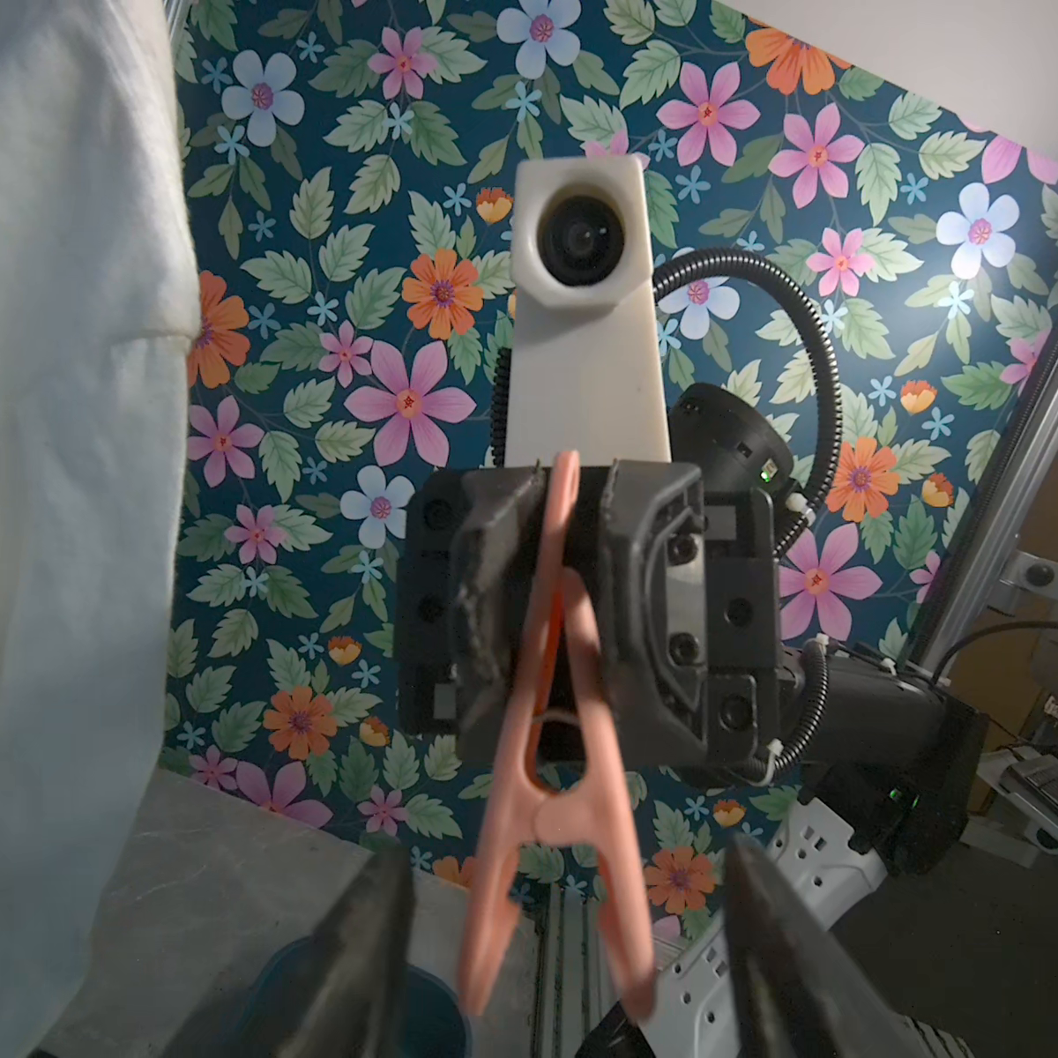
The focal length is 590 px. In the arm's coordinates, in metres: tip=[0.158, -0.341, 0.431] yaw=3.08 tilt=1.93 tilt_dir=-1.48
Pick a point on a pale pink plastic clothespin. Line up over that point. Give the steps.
Pale pink plastic clothespin: at (598, 795)
Where the gripper would land: (578, 868)
Error right in the image ≈ 0.000 m
Error up in the image ≈ 0.003 m
Image right, in the arm's axes = (cos(yaw), sin(yaw)) = (cos(3.08), sin(3.08)) = (-0.998, 0.062)
Image up, in the arm's axes = (-sin(yaw), cos(yaw)) = (-0.062, -0.998)
Move = error right × image right + error up × image up = 0.000 × (-0.998, 0.062) + 0.003 × (-0.062, -0.998) = (0.000, -0.003) m
New position = tip + move = (0.158, -0.341) + (0.000, -0.003) = (0.158, -0.344) m
Length of the move = √(0.000² + (-0.003)²) = 0.003 m
Already lined up (within 0.02 m)? 0.003 < 0.02, so yes
